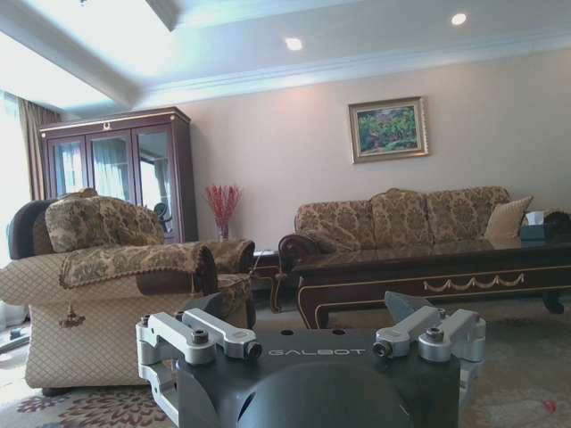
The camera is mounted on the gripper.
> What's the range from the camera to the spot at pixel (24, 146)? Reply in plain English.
The spot at pixel (24, 146) sits 3.53 m from the camera.
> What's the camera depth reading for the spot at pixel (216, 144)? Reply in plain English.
The camera is separated from the spot at pixel (216, 144) by 3.85 m.
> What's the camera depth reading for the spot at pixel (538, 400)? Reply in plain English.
The spot at pixel (538, 400) appears at a camera distance of 1.21 m.
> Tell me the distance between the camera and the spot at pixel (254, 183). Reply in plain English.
The spot at pixel (254, 183) sits 3.79 m from the camera.
